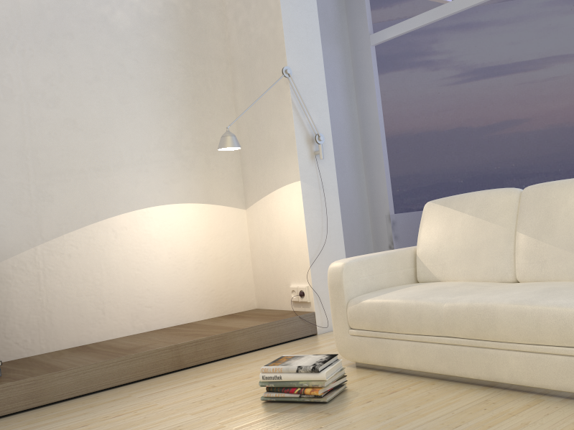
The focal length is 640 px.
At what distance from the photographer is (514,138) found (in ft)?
33.5

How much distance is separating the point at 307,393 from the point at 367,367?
0.63m

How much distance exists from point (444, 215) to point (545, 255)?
0.69 metres

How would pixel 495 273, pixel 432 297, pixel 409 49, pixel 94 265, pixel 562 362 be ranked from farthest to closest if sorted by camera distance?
1. pixel 409 49
2. pixel 94 265
3. pixel 495 273
4. pixel 432 297
5. pixel 562 362

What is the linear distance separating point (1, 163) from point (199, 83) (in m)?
1.57

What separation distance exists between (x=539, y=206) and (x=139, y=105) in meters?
2.80

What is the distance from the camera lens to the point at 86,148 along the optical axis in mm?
4286

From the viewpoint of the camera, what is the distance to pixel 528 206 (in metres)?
3.20

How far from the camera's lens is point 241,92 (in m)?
4.95

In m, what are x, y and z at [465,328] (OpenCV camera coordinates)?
(0.78, 0.49, 2.76)

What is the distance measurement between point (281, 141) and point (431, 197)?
638 centimetres

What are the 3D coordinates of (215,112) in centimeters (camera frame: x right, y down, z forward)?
(-55, -80, 493)

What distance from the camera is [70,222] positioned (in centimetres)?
418

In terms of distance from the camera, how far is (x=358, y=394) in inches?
113

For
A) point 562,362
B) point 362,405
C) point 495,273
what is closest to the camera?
point 562,362

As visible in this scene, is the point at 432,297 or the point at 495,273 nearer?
the point at 432,297

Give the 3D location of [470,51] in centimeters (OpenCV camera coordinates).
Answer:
(302, -269, 1035)

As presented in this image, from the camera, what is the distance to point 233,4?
195 inches

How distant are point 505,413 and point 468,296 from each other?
635 millimetres

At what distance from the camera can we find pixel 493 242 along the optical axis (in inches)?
130

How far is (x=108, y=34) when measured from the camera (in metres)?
4.44

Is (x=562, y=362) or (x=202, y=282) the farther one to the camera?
(x=202, y=282)

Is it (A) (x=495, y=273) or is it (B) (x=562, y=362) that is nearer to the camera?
(B) (x=562, y=362)
